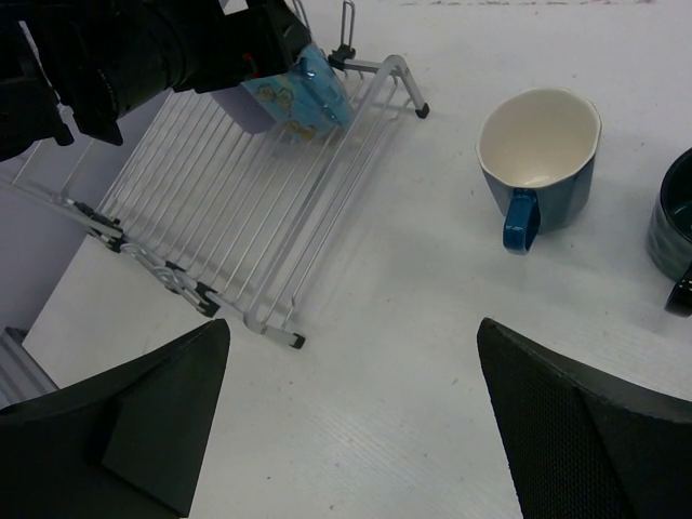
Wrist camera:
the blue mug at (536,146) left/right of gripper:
right
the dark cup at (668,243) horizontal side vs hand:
right
